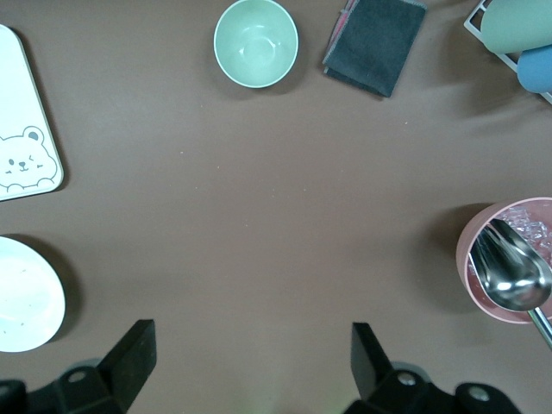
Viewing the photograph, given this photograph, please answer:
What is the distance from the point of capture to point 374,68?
19.92 inches

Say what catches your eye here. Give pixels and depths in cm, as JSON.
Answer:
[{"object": "metal spoon", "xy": [513, 276], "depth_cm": 51.2}, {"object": "dark folded cloth", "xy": [375, 43], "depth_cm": 50.0}, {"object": "green bowl", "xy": [255, 42], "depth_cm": 51.0}]

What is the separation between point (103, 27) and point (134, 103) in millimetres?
123

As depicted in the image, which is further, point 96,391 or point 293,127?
point 293,127

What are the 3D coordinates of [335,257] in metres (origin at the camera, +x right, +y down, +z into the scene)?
(0.102, 0.087, 0.593)

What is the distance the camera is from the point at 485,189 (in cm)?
56.0

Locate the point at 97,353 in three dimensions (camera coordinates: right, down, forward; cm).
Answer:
(-35.5, 28.4, 64.8)

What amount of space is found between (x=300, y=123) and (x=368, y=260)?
26.7 cm

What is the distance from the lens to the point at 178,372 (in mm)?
651

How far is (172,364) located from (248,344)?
15.8 cm

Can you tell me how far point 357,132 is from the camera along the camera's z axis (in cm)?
54.7

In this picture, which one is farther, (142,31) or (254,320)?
(254,320)

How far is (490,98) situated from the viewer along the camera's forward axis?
52.9cm

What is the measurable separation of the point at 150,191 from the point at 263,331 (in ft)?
1.082

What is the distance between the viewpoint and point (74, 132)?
558 mm

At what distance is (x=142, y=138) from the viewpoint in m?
0.557

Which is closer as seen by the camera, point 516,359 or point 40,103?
point 40,103

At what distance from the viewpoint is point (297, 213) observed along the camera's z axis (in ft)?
1.897
